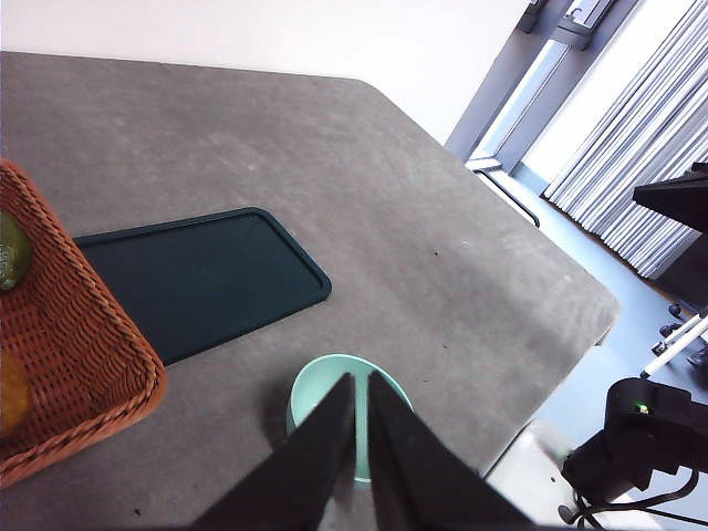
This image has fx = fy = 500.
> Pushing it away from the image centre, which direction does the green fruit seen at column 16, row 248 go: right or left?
left
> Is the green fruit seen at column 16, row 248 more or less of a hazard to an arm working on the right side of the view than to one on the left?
less
